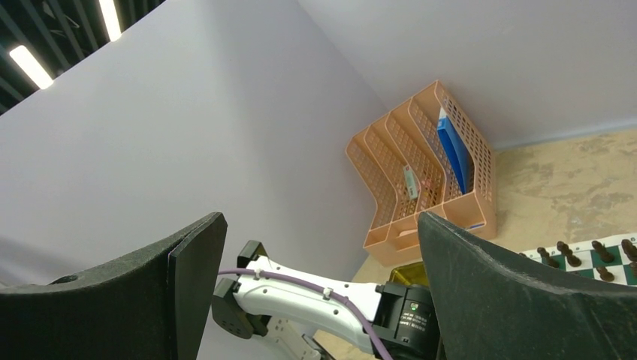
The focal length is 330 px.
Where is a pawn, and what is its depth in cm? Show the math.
Pixel: (607, 256)
Edges: (592, 243), (611, 261)
Apparent span = sqrt((611 - 592)^2 + (261 - 243)^2) = 26 px
Real span ≈ 4.0 cm
Depth = focal length * real span / apparent span = 330 * 4.0 / 26 = 50.8 cm
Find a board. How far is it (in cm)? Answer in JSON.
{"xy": [584, 253], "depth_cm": 53.5}
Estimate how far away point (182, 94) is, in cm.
83.1
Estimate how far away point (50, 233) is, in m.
0.69
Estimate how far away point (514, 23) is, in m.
0.66
